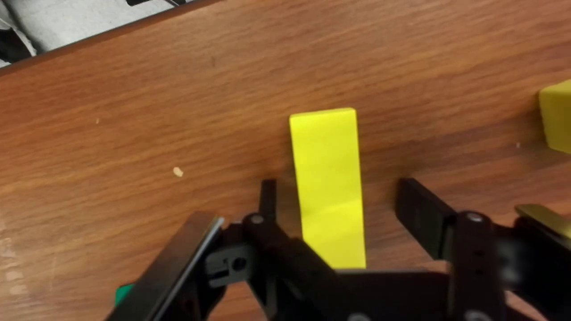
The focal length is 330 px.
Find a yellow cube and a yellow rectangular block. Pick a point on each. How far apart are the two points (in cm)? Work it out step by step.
Yellow cube: pixel (556, 94), depth ≈ 14.2 cm
Yellow rectangular block: pixel (324, 129), depth ≈ 15.6 cm
Gap across the image ≈ 10.0 cm
Depth gap = 15.6 − 14.2 = 1.4 cm
Distance = √(gap across the image² + depth gap²) = √(10.0² + 1.4²) = 10.1 cm
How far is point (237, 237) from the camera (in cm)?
11.7
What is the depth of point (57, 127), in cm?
17.7
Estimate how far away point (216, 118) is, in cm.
16.9
